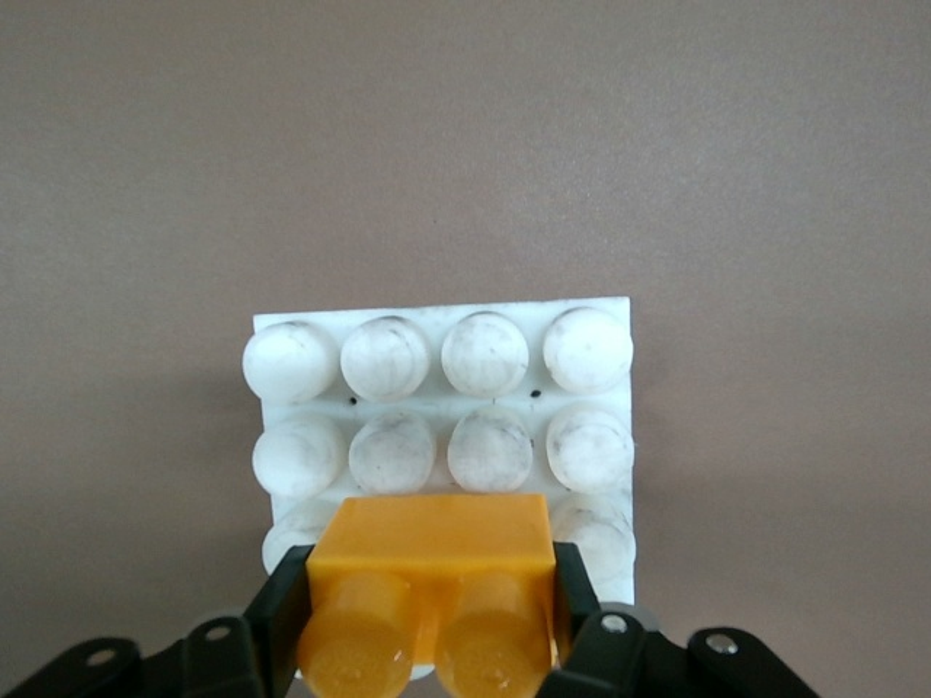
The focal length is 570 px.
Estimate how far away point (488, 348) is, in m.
0.172
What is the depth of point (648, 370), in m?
0.193
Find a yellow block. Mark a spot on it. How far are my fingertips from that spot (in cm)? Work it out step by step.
Where the fingertips would meet: at (434, 568), depth ~ 16.4 cm
Yellow block: at (432, 560), depth ~ 13.6 cm
Forward = object depth - fingertip depth = 13.6 - 16.4 = -2.8 cm
Right of the fingertips ~ 0.1 cm
Down from the fingertips ~ -1.3 cm
Distance = sqrt(forward**2 + right**2 + down**2) = sqrt((-2.8)**2 + 0.1**2 + (-1.3)**2) = 3.1 cm
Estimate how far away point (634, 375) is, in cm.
19.3
